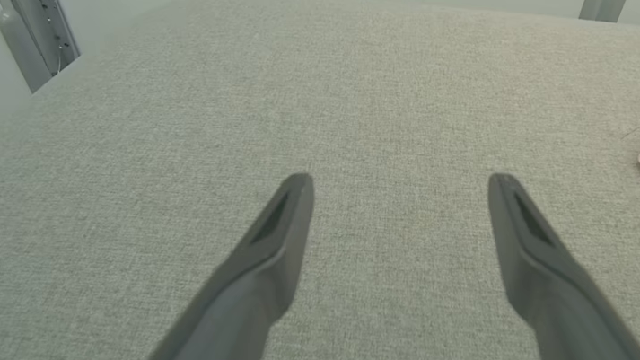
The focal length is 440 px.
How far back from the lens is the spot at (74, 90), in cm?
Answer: 35.2 centimetres
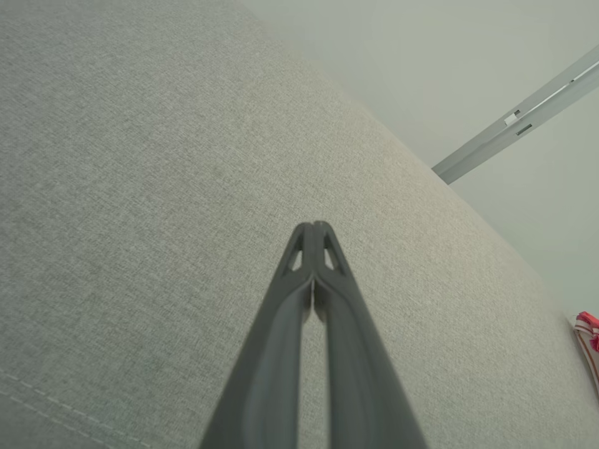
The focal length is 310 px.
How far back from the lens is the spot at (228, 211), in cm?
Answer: 20.5 centimetres
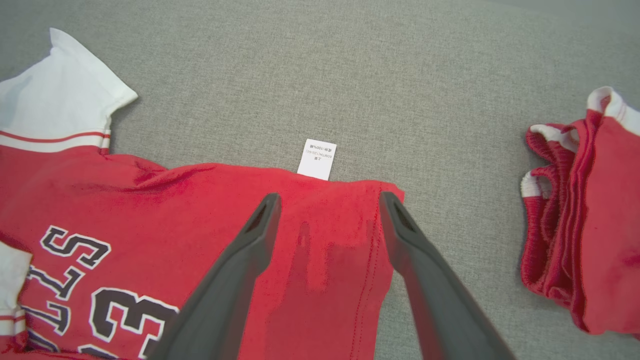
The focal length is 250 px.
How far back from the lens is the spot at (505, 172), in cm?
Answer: 20.3 centimetres
